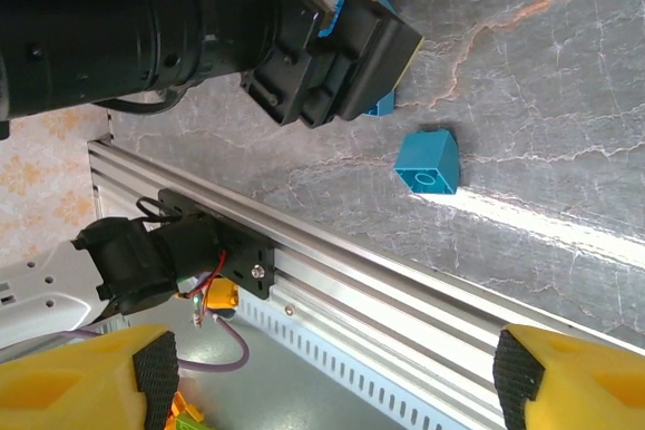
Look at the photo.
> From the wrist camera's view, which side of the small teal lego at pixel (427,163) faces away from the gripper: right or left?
right
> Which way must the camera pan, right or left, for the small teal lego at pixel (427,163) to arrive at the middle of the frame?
right
